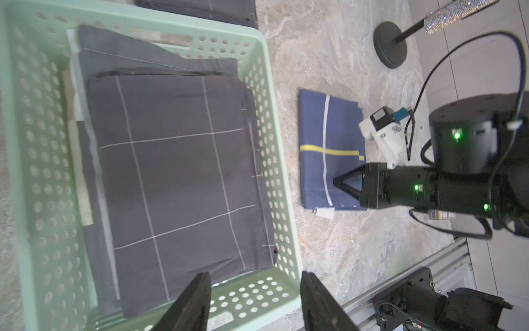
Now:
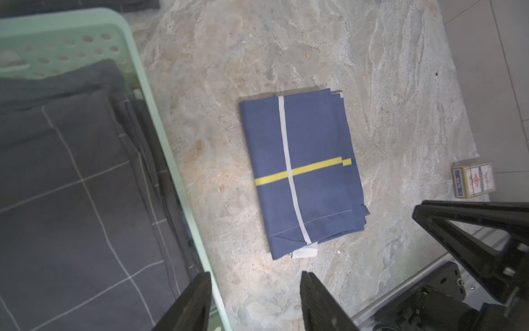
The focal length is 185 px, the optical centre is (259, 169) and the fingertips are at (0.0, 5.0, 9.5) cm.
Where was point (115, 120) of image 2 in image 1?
[243, 98]
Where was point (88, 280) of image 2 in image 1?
[203, 207]
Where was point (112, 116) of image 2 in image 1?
[243, 95]
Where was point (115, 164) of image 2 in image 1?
[235, 128]
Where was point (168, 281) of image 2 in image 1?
[259, 220]
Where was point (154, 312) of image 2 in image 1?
[240, 244]
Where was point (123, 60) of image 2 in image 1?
[240, 61]
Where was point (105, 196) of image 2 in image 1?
[226, 149]
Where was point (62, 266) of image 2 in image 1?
[190, 192]
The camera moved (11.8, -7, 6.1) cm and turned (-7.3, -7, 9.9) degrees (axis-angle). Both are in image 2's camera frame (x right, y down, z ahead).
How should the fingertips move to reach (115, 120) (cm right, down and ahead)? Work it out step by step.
Same point in image 1: (243, 98)
Lens distortion: small
With the camera's turn undone = (243, 98) rotated by (7.3, 7, -9.9) degrees = (251, 72)
Disparity in x = 251 − 115 = 136 px
Pixels from centre = 251 − 259 = -8 px
Depth = (focal length × move right − pixels from centre × move ahead) ÷ disparity = (185 × 11.8 − (-8) × 6.1) ÷ 136 = (2183 − (-48.8)) ÷ 136 = 2231.8 ÷ 136 = 16.4 cm
Right of the camera ≈ -12.8 cm
Down from the camera ≈ -4.1 cm
From the fingertips = (right, down, depth) − fingertips = (-12.8, -4.1, 16.4) − (0.0, 5.0, 9.5) = (-12.8, -9.1, 6.9) cm
Between the fingers? no
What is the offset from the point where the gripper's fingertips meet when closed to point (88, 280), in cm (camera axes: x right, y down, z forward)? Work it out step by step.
Same point in image 1: (203, 207)
Lens distortion: small
With the camera's turn undone = (203, 207) rotated by (7.3, 7, -9.9) degrees = (233, 189)
Disparity in x = 233 − 88 = 145 px
Pixels from centre = 233 − 259 = -26 px
Depth = (focal length × move right − pixels from centre × move ahead) ÷ disparity = (185 × 11.8 − (-26) × 6.1) ÷ 145 = (2183 − (-158.6)) ÷ 145 = 2341.6 ÷ 145 = 16.1 cm
Right of the camera ≈ -14.9 cm
Down from the camera ≈ 9.0 cm
From the fingertips = (right, down, depth) − fingertips = (-14.9, 9.0, 16.1) − (0.0, 5.0, 9.5) = (-14.9, 4.0, 6.6) cm
Between the fingers? no
